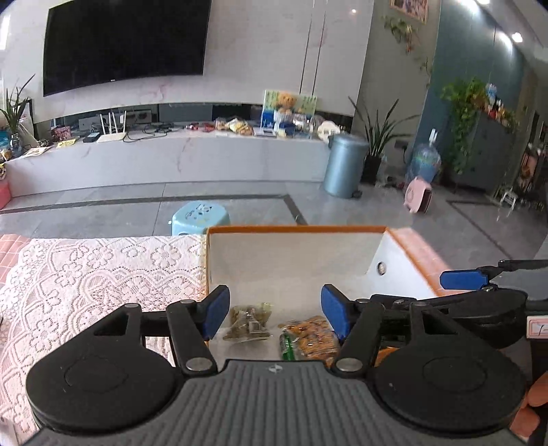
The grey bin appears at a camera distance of 156.7 cm.
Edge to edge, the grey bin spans 24.0 cm.
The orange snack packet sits 30.5 cm from the camera.
